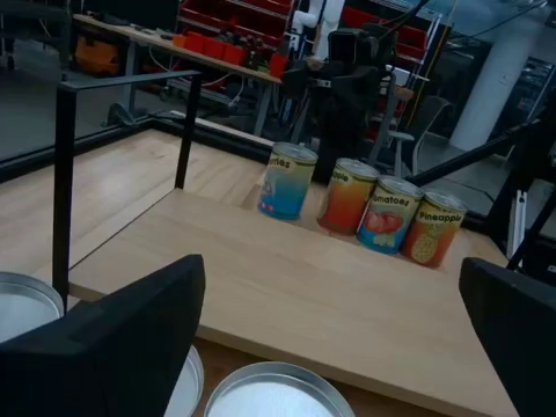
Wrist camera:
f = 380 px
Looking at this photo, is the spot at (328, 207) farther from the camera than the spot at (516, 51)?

No

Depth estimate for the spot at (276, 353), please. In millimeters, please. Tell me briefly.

About 266 mm from the camera.

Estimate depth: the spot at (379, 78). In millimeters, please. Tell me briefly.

The spot at (379, 78) sits about 540 mm away.

